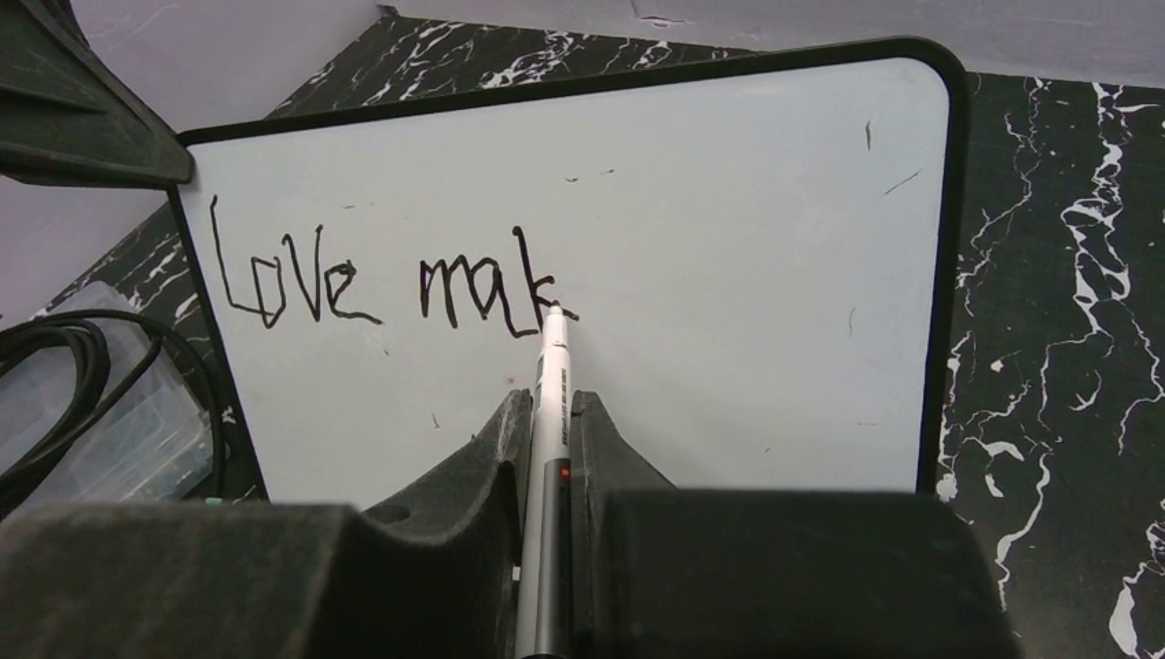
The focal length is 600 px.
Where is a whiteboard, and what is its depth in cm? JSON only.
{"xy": [713, 199], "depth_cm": 19.3}
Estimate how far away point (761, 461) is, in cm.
21.8
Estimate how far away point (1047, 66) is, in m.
0.417
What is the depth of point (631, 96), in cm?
19.1
